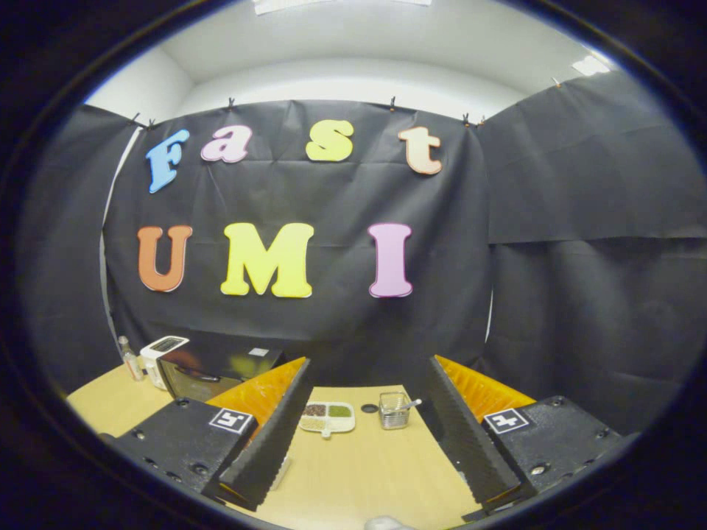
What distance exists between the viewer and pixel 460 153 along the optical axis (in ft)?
2.937

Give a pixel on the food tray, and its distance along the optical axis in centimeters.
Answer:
[328,418], 53.0 centimeters

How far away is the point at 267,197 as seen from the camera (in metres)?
0.849

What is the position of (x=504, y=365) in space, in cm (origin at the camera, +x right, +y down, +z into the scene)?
(59.4, 46.6, 72.5)

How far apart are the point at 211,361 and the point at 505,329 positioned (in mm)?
1031

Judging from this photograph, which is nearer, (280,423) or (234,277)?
(280,423)

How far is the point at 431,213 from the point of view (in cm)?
86.5

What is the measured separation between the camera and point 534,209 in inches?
25.77

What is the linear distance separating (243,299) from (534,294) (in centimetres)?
107.1

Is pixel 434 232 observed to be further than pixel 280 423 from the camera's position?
Yes

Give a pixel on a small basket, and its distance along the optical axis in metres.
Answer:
[393, 411], 0.507 metres

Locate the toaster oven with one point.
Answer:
(208, 366)

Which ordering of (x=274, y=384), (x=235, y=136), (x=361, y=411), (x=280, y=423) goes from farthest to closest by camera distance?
(x=235, y=136), (x=361, y=411), (x=274, y=384), (x=280, y=423)

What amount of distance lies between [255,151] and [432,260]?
35.53 inches

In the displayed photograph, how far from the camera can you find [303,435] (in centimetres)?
44.3

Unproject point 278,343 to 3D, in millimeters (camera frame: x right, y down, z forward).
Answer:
(-284, 332, 811)

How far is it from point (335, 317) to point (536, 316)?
0.736 m

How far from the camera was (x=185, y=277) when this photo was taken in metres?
0.787

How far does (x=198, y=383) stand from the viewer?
41.5 centimetres

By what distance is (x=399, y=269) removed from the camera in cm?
85.5
